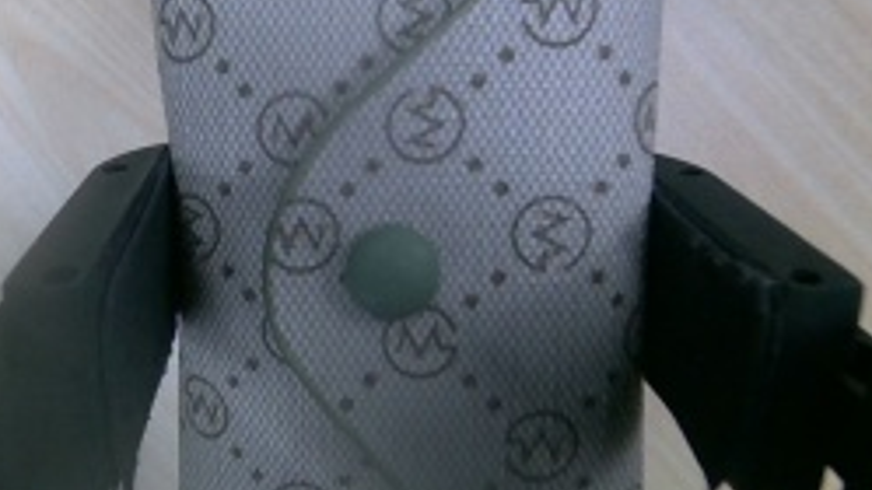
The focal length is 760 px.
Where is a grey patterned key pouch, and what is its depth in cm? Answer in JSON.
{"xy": [404, 36], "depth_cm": 8.1}
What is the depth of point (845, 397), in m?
0.066
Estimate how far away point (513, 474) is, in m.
0.085
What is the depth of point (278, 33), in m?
0.081
